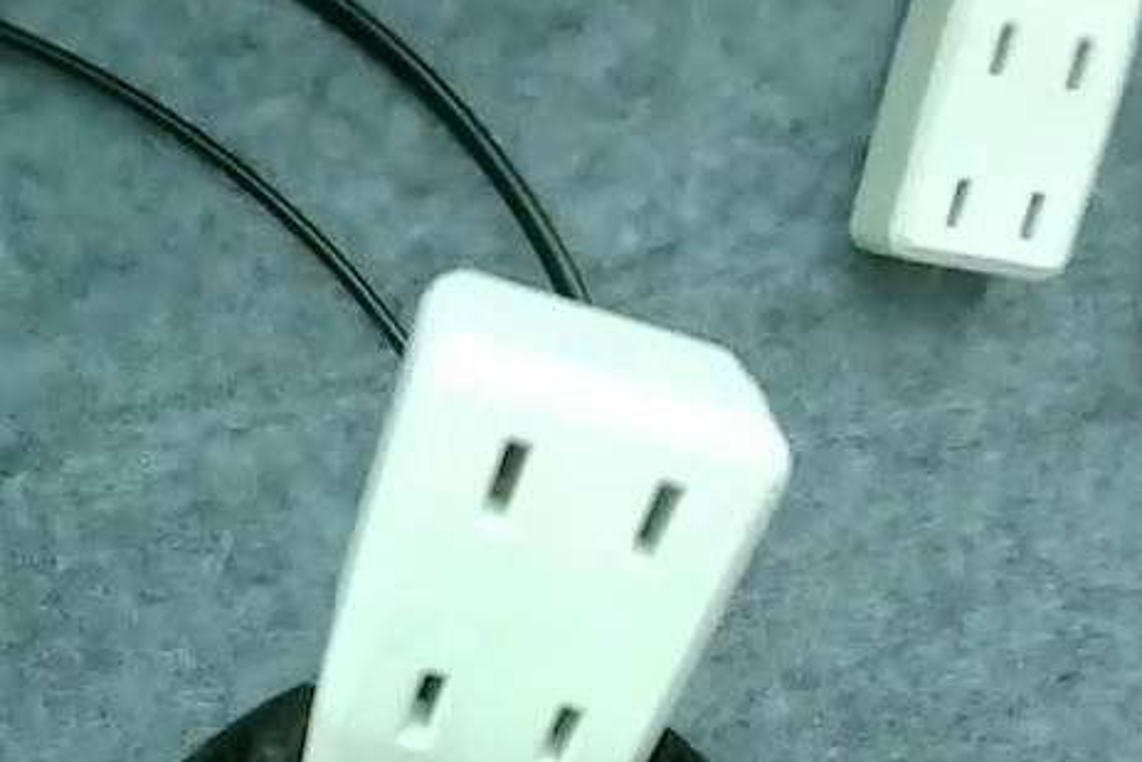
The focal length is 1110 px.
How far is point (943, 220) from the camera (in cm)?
17.2
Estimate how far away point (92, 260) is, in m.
0.200
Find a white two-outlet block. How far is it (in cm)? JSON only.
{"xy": [1022, 25], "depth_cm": 16.4}
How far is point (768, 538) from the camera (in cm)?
21.1
